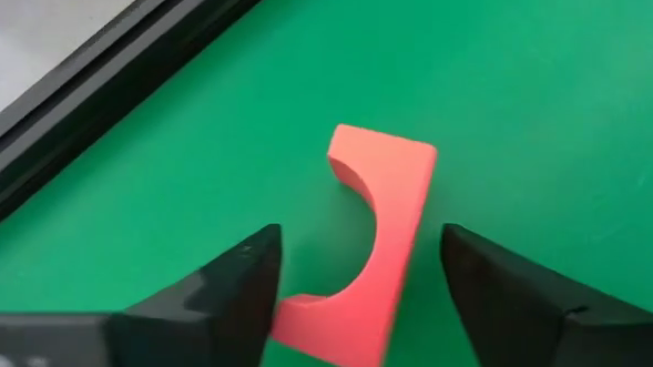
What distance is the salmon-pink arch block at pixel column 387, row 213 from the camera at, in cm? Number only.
8.8
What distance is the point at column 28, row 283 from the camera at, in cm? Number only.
13.3
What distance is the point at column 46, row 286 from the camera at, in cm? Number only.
13.2
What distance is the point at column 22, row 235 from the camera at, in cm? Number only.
13.9
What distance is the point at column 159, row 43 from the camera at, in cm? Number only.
14.0
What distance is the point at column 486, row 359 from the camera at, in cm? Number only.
8.3
